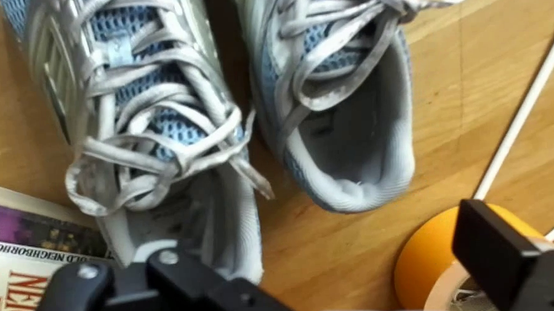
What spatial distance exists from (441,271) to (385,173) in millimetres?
138

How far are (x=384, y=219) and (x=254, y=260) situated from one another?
19.1 cm

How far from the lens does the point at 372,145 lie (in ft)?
0.88

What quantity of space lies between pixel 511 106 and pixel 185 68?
0.896 ft

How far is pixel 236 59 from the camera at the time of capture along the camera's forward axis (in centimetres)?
29.0

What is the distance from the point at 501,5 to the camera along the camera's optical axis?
1.037 ft

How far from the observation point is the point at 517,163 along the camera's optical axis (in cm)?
37.0

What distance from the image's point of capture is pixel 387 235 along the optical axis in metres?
0.37

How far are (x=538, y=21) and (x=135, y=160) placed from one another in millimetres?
299

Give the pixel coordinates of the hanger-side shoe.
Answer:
[341, 78]

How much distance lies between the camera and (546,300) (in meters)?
0.10

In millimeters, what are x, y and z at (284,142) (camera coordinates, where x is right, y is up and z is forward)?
(3, 6, 224)

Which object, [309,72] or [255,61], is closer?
[309,72]

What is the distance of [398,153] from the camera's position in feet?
0.76

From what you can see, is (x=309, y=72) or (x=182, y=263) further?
(x=309, y=72)

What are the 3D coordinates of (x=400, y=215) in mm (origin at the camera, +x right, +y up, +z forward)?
(97, -48, 365)

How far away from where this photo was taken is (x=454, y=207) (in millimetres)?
373

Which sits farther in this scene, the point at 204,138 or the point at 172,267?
the point at 204,138

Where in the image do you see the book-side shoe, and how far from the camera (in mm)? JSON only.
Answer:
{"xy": [145, 91], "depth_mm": 170}
